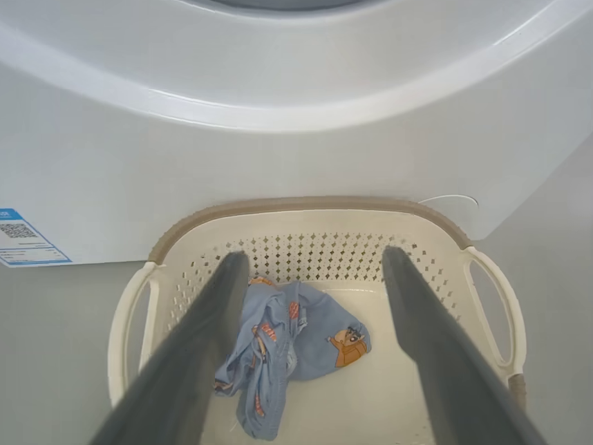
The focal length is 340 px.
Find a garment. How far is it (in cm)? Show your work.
Pixel: (292, 343)
Edge pixels: (223, 396), (331, 297)
Span in pixels = √((331 - 223)² + (396 - 297)²) = 147 px
Actual span ≈ 16.0 cm
Distance from the camera = focal length · actual span / span in pixels = 340 · 16.0 / 147 = 37.0 cm
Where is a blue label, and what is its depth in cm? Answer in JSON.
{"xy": [1, 236], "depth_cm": 32.1}
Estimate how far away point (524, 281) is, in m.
0.48
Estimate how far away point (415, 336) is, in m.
0.08
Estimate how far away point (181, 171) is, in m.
0.28
